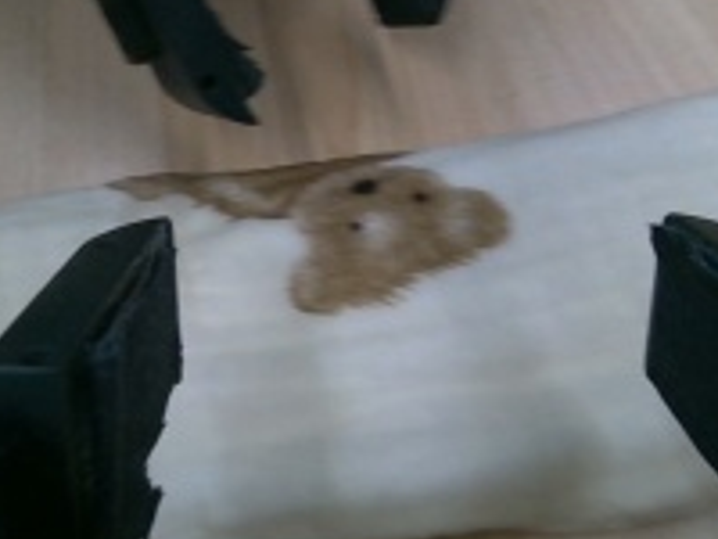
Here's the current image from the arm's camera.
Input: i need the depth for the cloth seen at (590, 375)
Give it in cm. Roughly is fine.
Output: 14
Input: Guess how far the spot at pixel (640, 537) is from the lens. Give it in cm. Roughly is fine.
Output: 13
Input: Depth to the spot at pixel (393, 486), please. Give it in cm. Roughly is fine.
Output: 13
